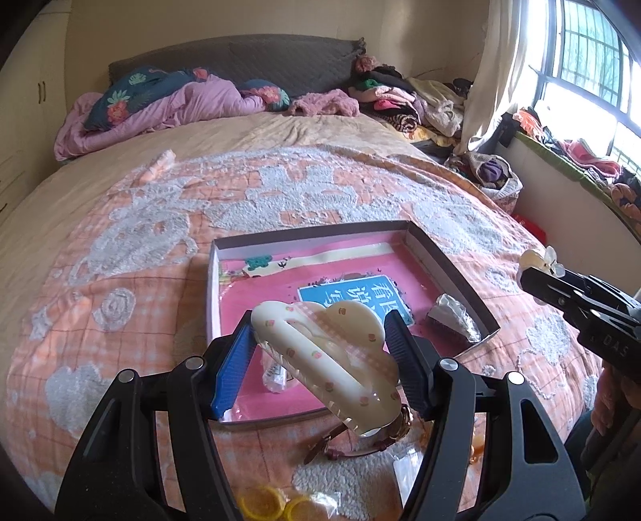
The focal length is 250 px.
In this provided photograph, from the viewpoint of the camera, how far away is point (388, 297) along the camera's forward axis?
29.6cm

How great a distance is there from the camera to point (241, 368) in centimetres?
8.9

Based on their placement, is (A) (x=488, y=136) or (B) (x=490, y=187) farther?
(A) (x=488, y=136)

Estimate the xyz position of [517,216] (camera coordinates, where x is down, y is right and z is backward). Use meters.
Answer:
(-0.267, 1.347, -1.277)

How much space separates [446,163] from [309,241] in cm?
151.9

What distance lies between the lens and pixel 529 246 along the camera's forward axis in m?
0.413

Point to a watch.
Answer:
(361, 439)

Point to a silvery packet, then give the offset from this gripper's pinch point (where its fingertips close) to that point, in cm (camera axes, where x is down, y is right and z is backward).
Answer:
[455, 319], offset (3.6, 15.1, -10.9)

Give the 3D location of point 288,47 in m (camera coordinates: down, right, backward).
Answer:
(-1.578, -0.240, -1.370)

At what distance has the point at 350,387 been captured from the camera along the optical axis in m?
0.084

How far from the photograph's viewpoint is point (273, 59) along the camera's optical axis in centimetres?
139.9

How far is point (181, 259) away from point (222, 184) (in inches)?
9.61

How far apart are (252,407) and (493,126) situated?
1.997m

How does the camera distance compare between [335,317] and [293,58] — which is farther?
[293,58]

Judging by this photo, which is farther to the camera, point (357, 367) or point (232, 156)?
point (232, 156)

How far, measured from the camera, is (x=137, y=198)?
1.411 ft

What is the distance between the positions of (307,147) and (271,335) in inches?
28.21

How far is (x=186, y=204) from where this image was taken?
418mm

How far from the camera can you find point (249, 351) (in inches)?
3.94
